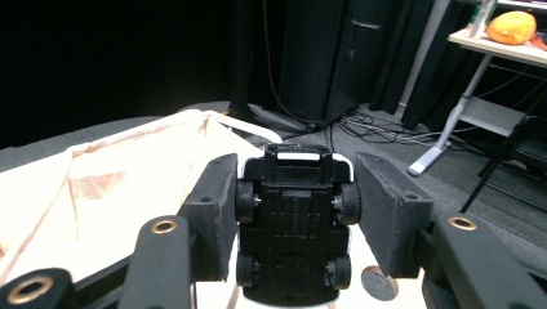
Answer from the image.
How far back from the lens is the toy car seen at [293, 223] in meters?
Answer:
Around 0.09 m.
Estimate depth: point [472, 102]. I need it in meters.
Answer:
It's 1.54 m away.
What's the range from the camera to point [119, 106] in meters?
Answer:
About 1.54 m from the camera.
